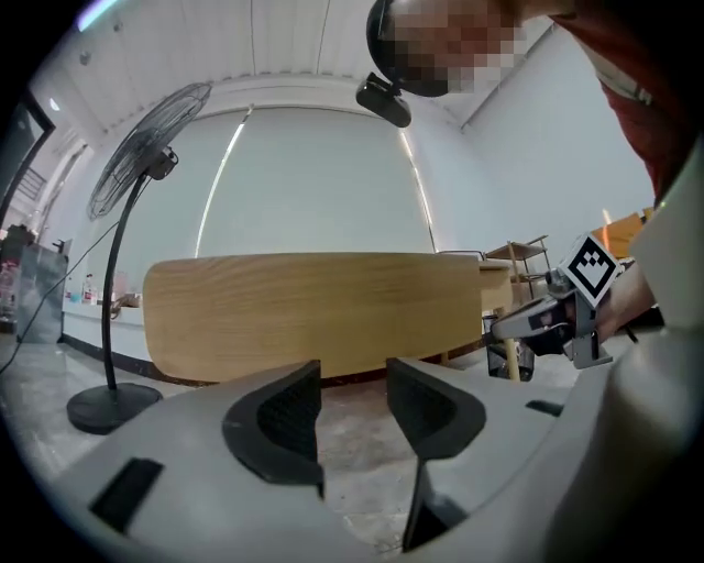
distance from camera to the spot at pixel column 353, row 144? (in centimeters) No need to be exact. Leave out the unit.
131
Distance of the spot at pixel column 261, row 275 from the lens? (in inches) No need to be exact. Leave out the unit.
5
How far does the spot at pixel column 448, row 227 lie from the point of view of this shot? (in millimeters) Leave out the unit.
1158
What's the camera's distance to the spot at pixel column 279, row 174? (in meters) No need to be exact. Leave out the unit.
1.08
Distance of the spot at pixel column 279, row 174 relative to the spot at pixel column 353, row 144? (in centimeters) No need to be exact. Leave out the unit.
76
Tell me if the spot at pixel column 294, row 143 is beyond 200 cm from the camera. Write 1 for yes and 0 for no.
0
